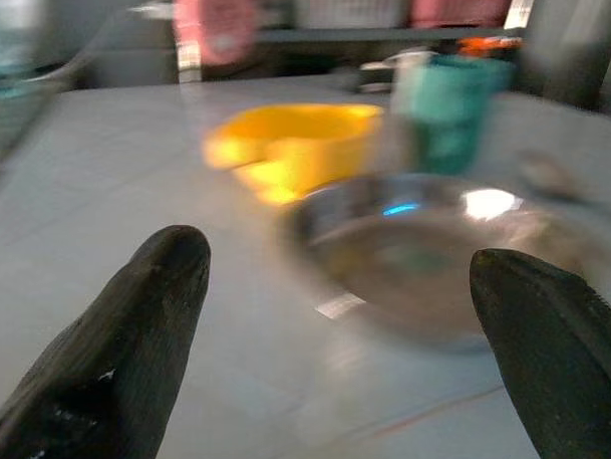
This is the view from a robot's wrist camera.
Query: Please report the distance between the lens and the surface at [568, 308]. Roughly is fine. Tell me briefly.
Result: Roughly 0.07 metres from the viewpoint.
Query: how far is it the surface at [547, 267] to the surface at [108, 182]
Roughly is fine. Tell me briefly.
Result: Roughly 0.35 metres.
Query: Depth order question: does the surface at [108, 182] come after the surface at [547, 267] going away from the camera?
Result: yep
Query: How far is the surface at [377, 417] from where the picture was taken? Roughly is fine. Tell me briefly.
Result: I'd say 0.15 metres.
